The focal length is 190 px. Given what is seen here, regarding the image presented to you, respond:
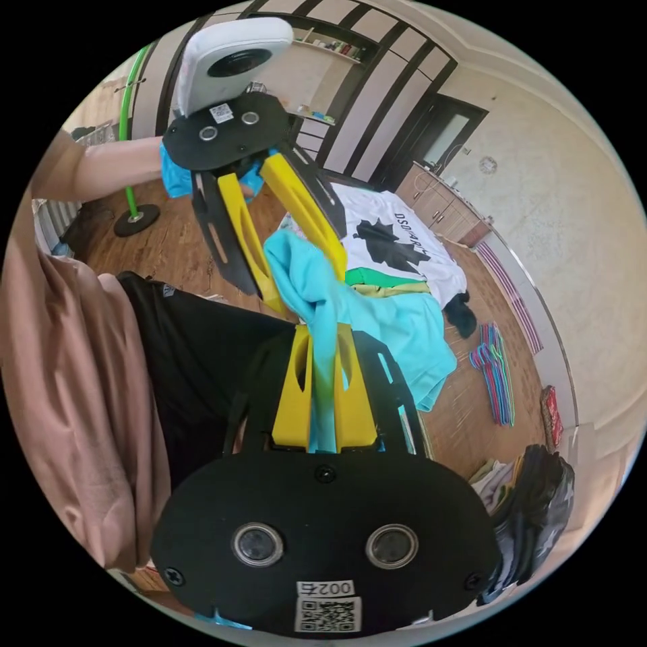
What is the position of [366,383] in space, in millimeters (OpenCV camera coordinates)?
(18, 25, 79)

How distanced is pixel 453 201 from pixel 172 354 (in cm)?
260.4

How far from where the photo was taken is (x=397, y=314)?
514mm

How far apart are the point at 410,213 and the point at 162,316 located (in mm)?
1177

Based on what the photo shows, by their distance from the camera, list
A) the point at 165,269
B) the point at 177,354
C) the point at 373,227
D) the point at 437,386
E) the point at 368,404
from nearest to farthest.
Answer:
the point at 368,404 → the point at 177,354 → the point at 437,386 → the point at 373,227 → the point at 165,269

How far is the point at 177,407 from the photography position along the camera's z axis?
179 millimetres

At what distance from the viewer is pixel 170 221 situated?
3.687ft

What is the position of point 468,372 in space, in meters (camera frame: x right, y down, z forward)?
(0.568, 0.184, 0.609)

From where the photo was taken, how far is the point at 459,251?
143.1 centimetres

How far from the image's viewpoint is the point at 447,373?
20.78 inches

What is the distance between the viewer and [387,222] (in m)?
0.727

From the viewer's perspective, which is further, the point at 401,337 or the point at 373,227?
the point at 373,227

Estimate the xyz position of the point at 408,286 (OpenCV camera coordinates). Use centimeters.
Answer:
(28.4, -13.4, 59.7)

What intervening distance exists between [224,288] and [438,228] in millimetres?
2321

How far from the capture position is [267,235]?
1411 mm

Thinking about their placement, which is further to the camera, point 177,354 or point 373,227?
point 373,227

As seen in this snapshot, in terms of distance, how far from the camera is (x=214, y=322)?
25.4cm

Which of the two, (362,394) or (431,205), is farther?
(431,205)

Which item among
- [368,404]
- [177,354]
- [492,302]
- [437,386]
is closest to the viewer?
[368,404]

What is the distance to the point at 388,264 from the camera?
0.556 metres

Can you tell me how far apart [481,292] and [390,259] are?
3.926ft

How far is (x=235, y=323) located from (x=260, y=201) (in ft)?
6.399

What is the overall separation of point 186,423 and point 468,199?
3.125 meters
